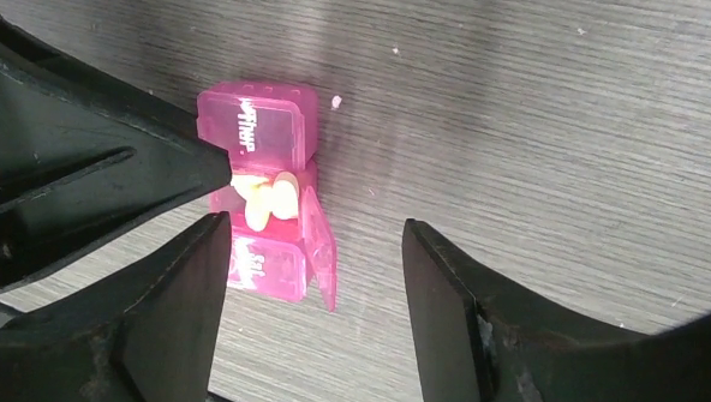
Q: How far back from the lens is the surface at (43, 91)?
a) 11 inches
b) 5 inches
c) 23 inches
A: b)
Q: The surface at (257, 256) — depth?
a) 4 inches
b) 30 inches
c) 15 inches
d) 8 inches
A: d)
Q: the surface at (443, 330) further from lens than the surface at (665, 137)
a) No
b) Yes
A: a)
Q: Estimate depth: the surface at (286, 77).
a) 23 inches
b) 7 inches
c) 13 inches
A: b)
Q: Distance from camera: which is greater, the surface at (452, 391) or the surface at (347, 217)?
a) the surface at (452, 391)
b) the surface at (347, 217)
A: b)
